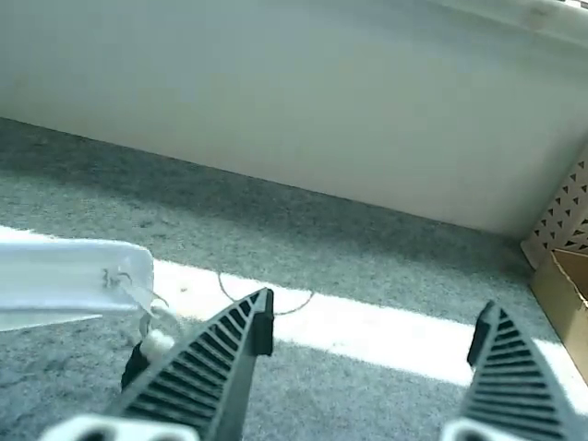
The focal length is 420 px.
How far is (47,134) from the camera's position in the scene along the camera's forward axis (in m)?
0.493

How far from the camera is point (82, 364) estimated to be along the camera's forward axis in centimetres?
27.7

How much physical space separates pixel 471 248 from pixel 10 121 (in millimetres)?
565

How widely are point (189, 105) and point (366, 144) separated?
8.14 inches

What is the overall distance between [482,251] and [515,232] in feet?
0.248

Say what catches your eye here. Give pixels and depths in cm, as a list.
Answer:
- cardboard box [567, 294]: 40.0 cm
- perforated white container [564, 216]: 46.9 cm

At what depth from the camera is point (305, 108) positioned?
46.7 centimetres

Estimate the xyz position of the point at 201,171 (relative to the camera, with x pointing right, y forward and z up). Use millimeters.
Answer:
(-111, 503, 59)

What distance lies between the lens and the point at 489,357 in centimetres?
9.1

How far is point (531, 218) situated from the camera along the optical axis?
0.522m

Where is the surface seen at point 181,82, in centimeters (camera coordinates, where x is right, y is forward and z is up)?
(-12.3, 46.1, 15.1)

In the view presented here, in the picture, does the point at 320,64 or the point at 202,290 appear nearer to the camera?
the point at 202,290

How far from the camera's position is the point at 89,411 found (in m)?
0.253

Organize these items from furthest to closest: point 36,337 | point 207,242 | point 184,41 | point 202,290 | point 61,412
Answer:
1. point 184,41
2. point 207,242
3. point 202,290
4. point 36,337
5. point 61,412

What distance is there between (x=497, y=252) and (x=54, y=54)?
551 mm

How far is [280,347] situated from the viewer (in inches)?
12.58

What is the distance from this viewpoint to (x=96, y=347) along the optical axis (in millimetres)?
289
